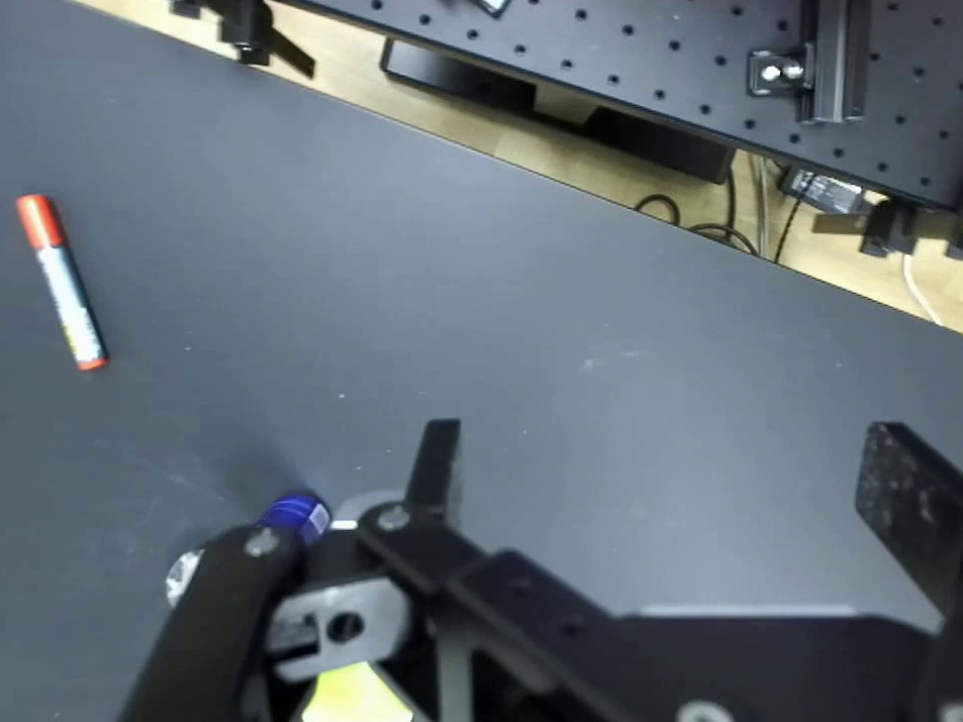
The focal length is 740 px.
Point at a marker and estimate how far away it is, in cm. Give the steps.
Position in the image: (35, 210)
Edges: (30, 195), (93, 368)
Apparent size = √((93 − 30)² + (368 − 195)²) = 184 px
Actual size ≈ 13.0 cm
Distance from the camera = focal length × actual size / apparent size = 740 × 13.0 / 184 = 52.3 cm
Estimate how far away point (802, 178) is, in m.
1.28
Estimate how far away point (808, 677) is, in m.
0.09
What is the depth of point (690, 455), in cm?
59.1
